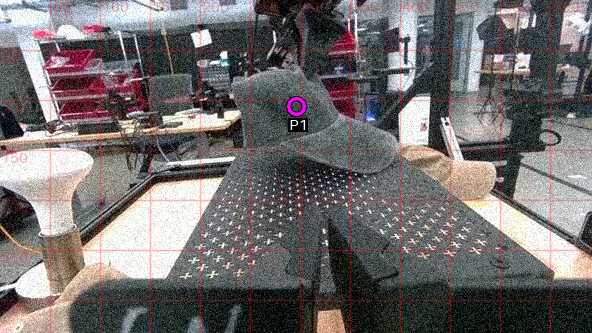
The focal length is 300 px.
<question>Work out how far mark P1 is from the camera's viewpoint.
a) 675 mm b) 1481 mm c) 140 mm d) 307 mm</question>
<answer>d</answer>
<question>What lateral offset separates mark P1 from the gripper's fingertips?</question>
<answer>Left: 13 mm.</answer>
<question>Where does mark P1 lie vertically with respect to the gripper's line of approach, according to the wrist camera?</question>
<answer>Up: 12 mm.</answer>
